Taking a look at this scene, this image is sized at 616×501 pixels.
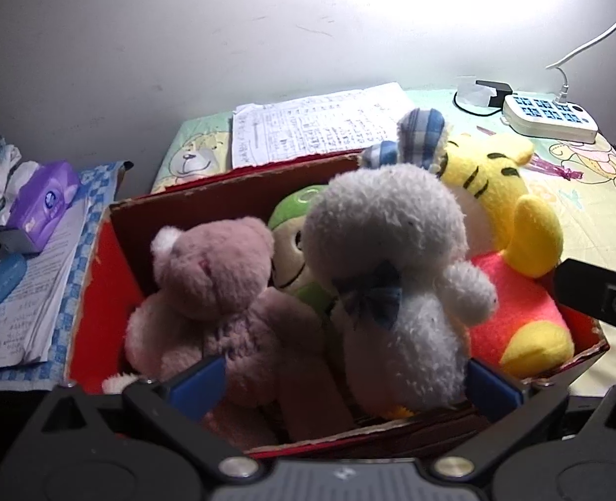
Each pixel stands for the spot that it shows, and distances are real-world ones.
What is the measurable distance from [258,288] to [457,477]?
158 millimetres

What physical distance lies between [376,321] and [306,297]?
7.4 cm

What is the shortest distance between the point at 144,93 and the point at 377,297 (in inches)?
24.87

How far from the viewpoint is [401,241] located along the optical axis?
0.486ft

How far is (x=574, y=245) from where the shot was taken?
349 millimetres

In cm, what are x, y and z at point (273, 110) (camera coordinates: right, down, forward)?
(-6.1, -23.3, 58.5)

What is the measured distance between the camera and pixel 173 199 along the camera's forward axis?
0.26 m

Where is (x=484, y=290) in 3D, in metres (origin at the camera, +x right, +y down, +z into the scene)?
(0.074, 0.016, 0.141)

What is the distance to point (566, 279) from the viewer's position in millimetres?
115

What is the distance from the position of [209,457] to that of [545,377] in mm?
156

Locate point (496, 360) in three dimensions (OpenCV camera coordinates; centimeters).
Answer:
(9.1, 5.4, 15.7)

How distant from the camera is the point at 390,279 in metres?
0.15

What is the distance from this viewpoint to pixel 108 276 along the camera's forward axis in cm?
24.1

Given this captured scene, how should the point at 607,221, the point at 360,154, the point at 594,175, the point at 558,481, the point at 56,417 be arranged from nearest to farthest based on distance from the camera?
the point at 558,481 < the point at 56,417 < the point at 360,154 < the point at 607,221 < the point at 594,175

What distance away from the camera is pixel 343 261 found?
16.3cm

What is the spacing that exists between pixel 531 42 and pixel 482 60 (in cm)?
11.8

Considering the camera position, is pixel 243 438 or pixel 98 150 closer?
pixel 243 438

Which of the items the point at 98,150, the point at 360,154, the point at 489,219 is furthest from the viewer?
the point at 98,150

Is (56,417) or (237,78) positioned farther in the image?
(237,78)

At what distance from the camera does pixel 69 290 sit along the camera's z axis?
15.95 inches

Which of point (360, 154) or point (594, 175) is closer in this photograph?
point (360, 154)

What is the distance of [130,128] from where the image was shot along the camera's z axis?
2.087 ft

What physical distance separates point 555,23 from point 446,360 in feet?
2.46
